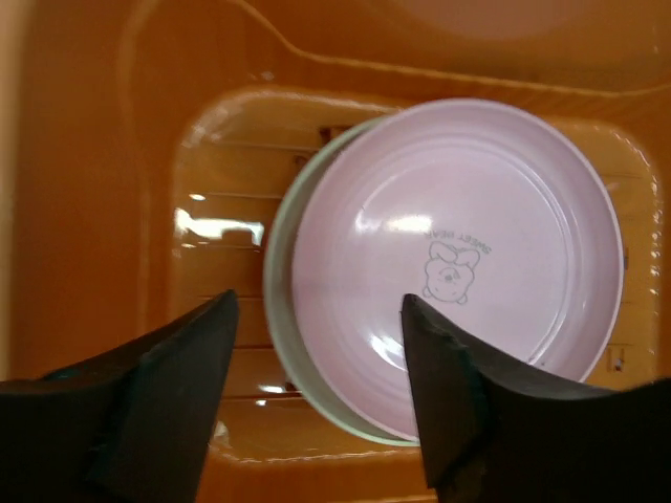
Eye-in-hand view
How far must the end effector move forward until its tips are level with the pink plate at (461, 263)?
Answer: About 60 millimeters, forward only.
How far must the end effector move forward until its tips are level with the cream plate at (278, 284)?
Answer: About 42 millimeters, forward only.
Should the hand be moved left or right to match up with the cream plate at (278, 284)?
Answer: Left, no doubt.
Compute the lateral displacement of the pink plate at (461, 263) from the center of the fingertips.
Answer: Roughly 76 millimeters right for the pink plate at (461, 263).
